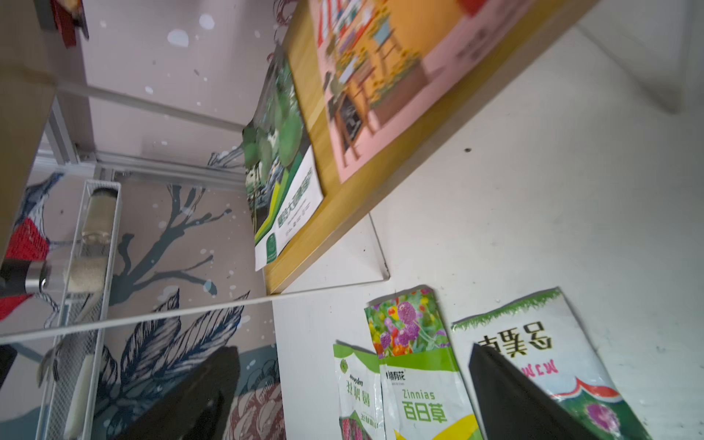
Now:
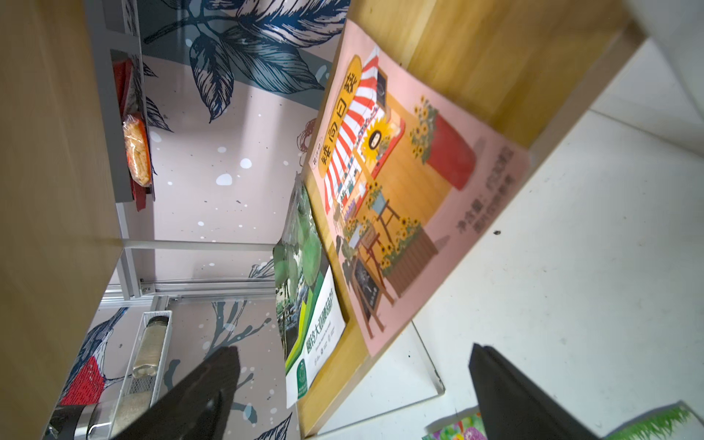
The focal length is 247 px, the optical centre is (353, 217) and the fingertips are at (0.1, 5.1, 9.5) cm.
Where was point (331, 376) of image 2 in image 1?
[303, 243]
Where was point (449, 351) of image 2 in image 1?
[400, 246]
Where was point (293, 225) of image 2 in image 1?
[269, 104]
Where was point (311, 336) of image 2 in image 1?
[283, 213]
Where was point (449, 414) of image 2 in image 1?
[389, 293]
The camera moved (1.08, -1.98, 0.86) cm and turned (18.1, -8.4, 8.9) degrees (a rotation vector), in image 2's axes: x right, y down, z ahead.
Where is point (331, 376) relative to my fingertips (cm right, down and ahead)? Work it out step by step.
In image 1: (303, 243)
Lens distortion: small, but non-square pixels can throw off triangulation
Estimated depth ≈ 16.5 cm
Right of the camera ≈ -1.4 cm
Down from the camera ≈ 9.9 cm
From the fingertips = (right, down, depth) − fingertips = (-1.4, 9.9, 16.5) − (0.1, 5.1, 9.5) = (-1.5, 4.8, 7.0) cm
Would the fingertips close on that exact spot? no
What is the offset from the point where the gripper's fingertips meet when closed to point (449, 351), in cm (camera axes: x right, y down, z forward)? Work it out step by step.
In image 1: (400, 246)
Lens distortion: small, but non-square pixels can throw off triangulation
Estimated depth ≈ 27.6 cm
Right of the camera ≈ 10.8 cm
Down from the camera ≈ 13.9 cm
From the fingertips = (right, down, depth) − fingertips = (10.8, 13.9, 27.6) − (0.1, 5.1, 9.5) = (10.7, 8.8, 18.1) cm
Would the fingertips close on that exact spot? no
